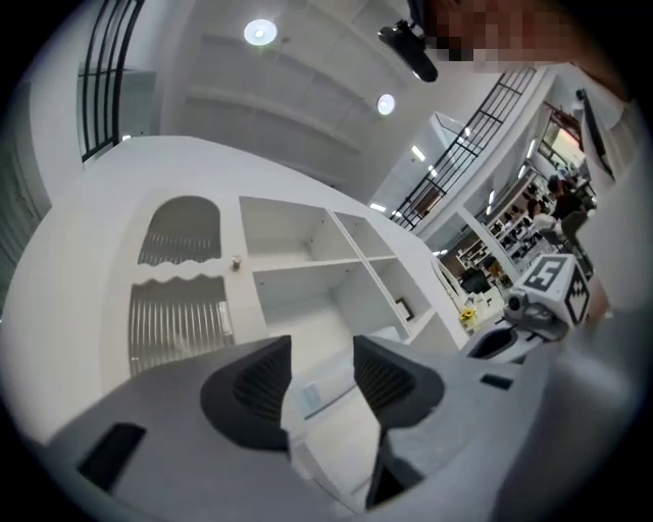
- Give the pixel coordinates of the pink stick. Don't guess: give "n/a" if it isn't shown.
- n/a
- If I'm looking through this camera, how far away is the spot at (296, 167), in inches?
- 184.7 inches from the camera.
- Camera-to-small knob range, in inches? Don't guess: give "n/a" if it isn't shown.
- Approximately 11.6 inches.
- Estimate the camera's range to the spot at (300, 388). [inches]
- Roughly 8.6 inches from the viewpoint.
